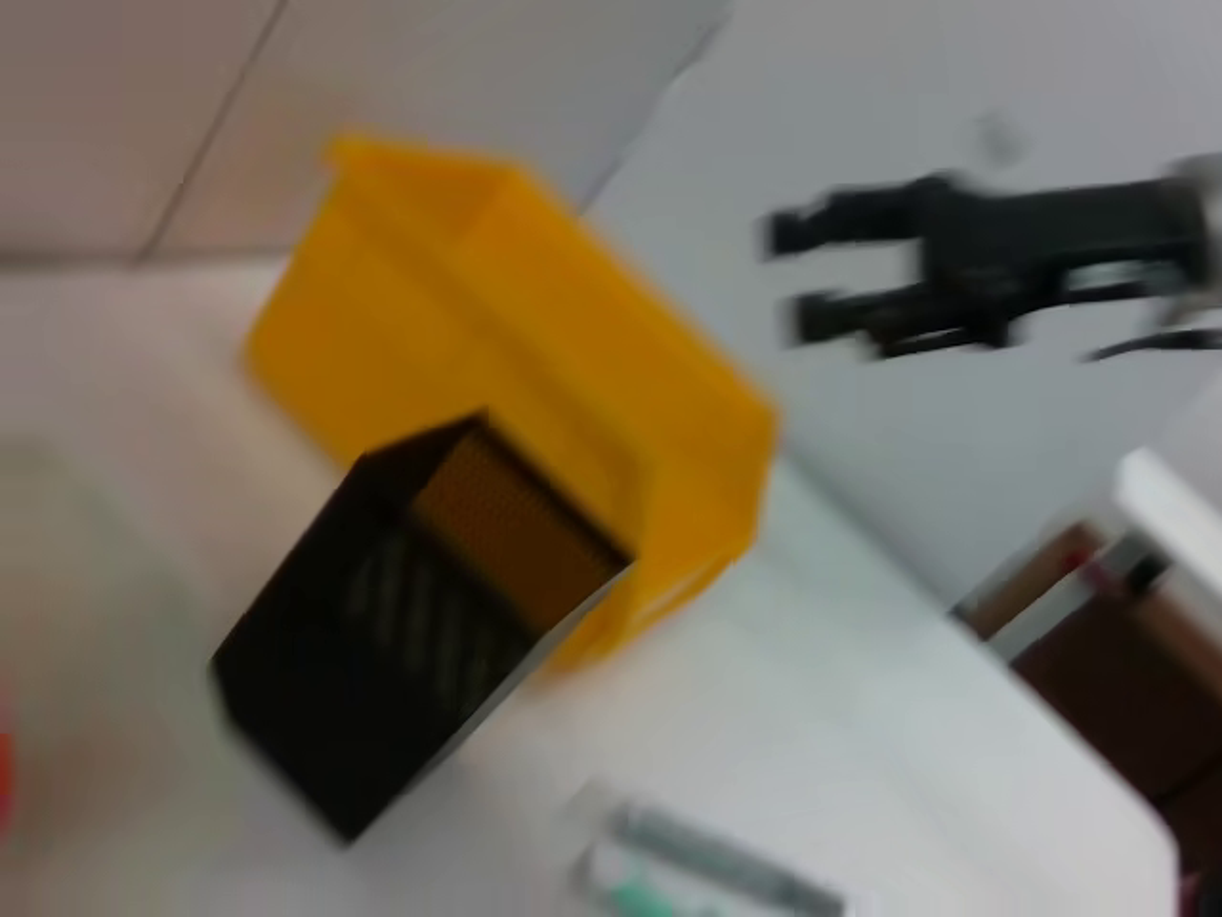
Question: For a narrow frame that holds only half the photo, right or left, which half should go in so the part of the pen holder seen at x=403, y=612 is included?
Answer: left

Question: Turn this picture through a full turn: is the pen holder seen at x=403, y=612 then on the right or left of it?
Answer: left

